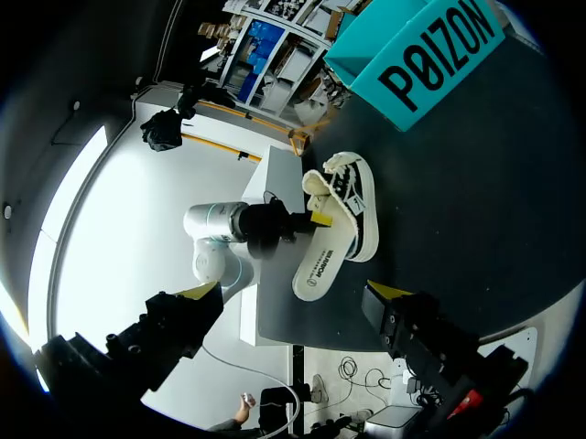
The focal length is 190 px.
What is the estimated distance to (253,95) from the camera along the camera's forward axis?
2.199 meters

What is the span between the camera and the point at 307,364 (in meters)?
1.440

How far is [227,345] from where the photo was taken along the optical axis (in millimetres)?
1312

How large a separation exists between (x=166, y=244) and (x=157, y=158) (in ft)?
3.207

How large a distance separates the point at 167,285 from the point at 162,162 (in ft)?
4.162

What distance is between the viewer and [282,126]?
92.47 inches

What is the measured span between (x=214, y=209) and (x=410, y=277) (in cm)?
42.8

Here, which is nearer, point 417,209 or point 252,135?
point 417,209

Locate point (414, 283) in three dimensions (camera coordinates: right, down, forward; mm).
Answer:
(182, 99, 240)

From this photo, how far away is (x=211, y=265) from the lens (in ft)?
1.336

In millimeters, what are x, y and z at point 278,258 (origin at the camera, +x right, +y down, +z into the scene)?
(-58, 151, 710)

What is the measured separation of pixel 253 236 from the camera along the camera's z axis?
361 millimetres

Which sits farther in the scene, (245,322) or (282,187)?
(245,322)

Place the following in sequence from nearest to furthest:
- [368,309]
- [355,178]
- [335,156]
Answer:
[368,309], [355,178], [335,156]

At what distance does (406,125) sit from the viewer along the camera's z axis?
300 millimetres

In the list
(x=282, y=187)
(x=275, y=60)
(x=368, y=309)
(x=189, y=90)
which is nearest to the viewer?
(x=368, y=309)

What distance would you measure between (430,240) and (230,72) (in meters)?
2.698

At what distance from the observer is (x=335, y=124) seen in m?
0.580

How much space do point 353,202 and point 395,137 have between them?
0.174 meters

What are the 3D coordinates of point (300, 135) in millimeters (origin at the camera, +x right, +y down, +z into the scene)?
(80, -1028, 2260)

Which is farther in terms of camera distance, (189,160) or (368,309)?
(189,160)

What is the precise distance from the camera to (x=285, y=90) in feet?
6.281

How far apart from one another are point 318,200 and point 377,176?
13.7 cm
